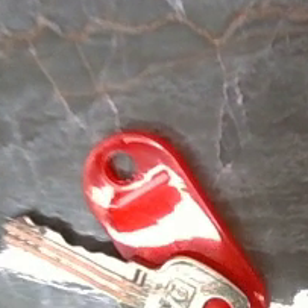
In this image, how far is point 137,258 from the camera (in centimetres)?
12.0

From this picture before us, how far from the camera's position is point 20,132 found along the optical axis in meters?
0.124

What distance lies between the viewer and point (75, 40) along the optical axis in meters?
0.116

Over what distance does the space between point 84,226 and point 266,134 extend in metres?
0.042

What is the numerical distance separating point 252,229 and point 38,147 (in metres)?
0.045

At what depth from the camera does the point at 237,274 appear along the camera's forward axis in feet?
0.371

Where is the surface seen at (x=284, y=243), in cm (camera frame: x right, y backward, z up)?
(2.5, -11.1, -1.7)

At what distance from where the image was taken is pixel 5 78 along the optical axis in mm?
122

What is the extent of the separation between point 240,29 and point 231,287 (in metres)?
0.048

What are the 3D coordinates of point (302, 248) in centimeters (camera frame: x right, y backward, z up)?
(2.8, -11.0, -1.8)

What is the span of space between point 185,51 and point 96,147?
0.026m

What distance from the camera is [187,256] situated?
11.5 cm

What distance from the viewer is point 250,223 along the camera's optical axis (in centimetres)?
11.3

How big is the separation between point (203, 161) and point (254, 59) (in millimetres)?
21

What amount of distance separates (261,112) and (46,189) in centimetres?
4.7

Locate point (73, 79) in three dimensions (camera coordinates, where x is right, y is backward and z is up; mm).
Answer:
(-15, -118, 14)

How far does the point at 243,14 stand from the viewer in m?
0.105

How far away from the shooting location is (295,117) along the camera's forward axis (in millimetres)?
106
